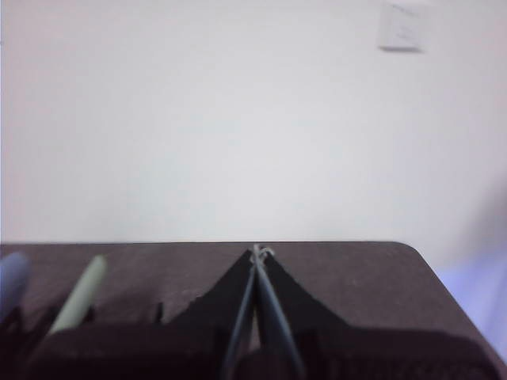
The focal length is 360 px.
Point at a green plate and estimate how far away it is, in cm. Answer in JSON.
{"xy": [80, 296], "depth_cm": 49.1}
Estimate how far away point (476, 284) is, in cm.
95.4
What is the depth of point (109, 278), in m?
0.766
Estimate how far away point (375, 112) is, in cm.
78.2
